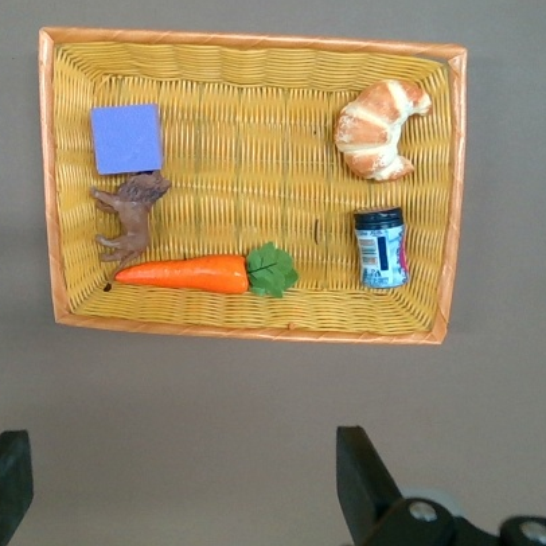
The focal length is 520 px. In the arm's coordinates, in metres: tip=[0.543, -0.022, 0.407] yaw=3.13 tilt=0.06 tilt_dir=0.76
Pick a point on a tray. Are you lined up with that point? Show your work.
Tray: at (252, 39)
Spot straight below the gripper: (223, 242)
Offset right in the picture ≈ 0.030 m
Offset up in the picture ≈ 0.192 m
Picture right, in the arm's axes = (cos(yaw), sin(yaw)) = (cos(3.13), sin(3.13)) = (-1.000, 0.012)
Picture up, in the arm's axes = (-sin(yaw), cos(yaw)) = (-0.012, -1.000)
Move = offset right × picture right + offset up × picture up = 0.030 × (-1.000, 0.012) + 0.192 × (-0.012, -1.000) = (-0.032, -0.192) m
Goal = tip + move = (0.543, -0.022) + (-0.032, -0.192) = (0.511, -0.214) m
Distance to move = √((-0.032)² + (-0.192)²) = 0.195 m
Lined up (within 0.02 m)? 0.195 ≥ 0.02, so no
